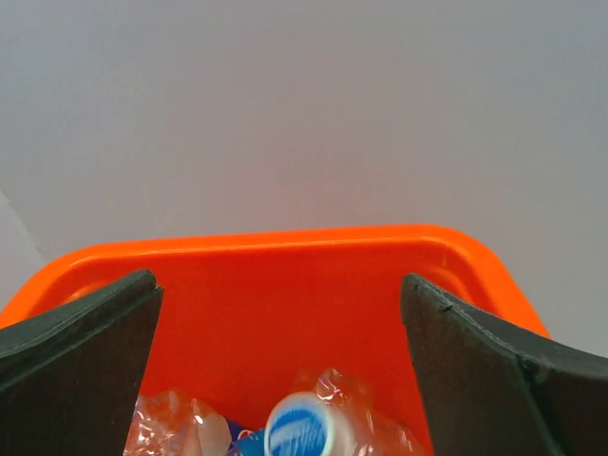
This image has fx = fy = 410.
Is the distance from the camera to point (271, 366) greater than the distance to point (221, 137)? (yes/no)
no
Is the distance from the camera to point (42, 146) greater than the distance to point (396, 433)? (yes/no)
yes
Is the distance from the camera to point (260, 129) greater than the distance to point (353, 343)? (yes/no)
yes
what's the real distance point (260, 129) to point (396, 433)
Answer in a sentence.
I'd say 28.9 cm.
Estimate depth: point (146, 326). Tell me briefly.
Close to 13.3 cm.
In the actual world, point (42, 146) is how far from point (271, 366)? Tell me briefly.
About 34.7 cm, straight-line.
